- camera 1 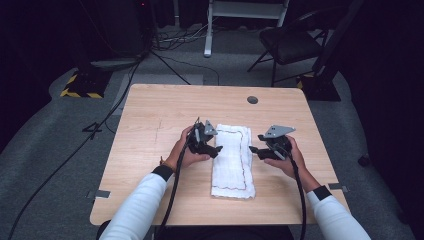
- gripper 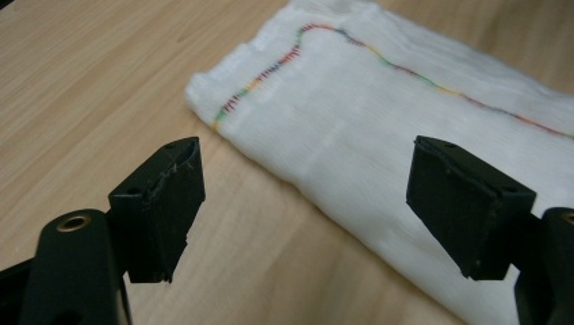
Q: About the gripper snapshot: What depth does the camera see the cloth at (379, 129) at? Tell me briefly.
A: From the lens, the cloth at (379, 129) is about 160 mm away.
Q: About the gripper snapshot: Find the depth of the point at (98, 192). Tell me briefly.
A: The point at (98, 192) lies at roughly 167 mm from the camera.
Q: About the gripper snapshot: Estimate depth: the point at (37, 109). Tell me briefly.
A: Relative to the camera, the point at (37, 109) sits at a depth of 202 mm.
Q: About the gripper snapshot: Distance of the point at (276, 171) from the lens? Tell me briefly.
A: Seen from the camera, the point at (276, 171) lies at a depth of 157 mm.
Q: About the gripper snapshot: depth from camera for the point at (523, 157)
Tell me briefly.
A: Seen from the camera, the point at (523, 157) lies at a depth of 147 mm.
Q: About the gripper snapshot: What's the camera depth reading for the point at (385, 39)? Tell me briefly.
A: The point at (385, 39) lies at roughly 191 mm from the camera.
